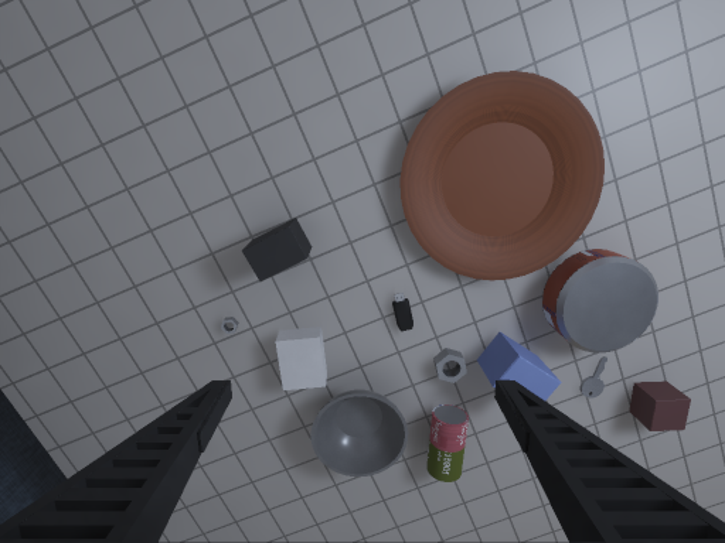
How far from the camera would you say the plug at (402, 313) is? 0.381 m
How far is the plate at (501, 176) from me, looking through this camera? 0.355 m
Q: distance between the plate at (501, 176) and the plug at (402, 313)? 0.141 m
hey which is further back, the surface at (72, 31) or the bowl at (358, 433) the bowl at (358, 433)
Based on this photo, what's the distance between the surface at (326, 21) and the bowl at (358, 433)? 0.355 m
